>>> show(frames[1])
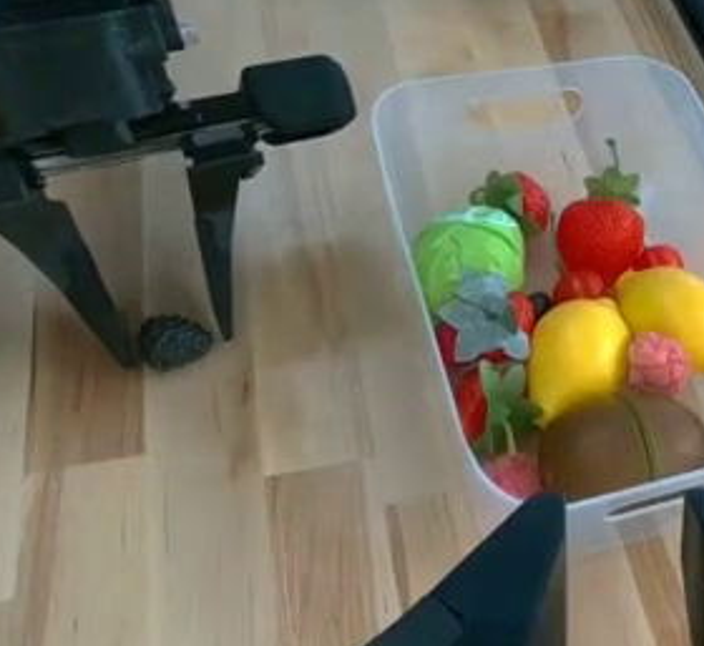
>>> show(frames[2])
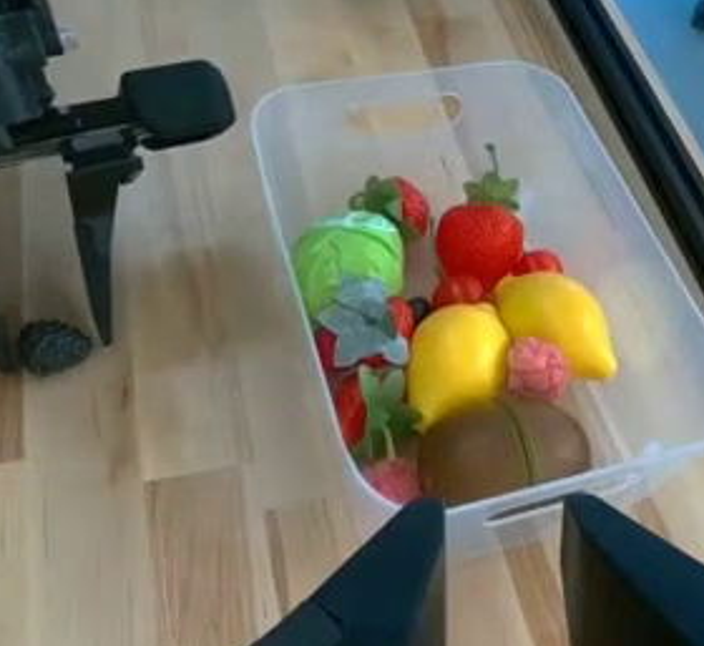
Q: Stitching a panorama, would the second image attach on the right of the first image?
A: yes
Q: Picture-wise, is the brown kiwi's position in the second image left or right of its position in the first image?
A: left
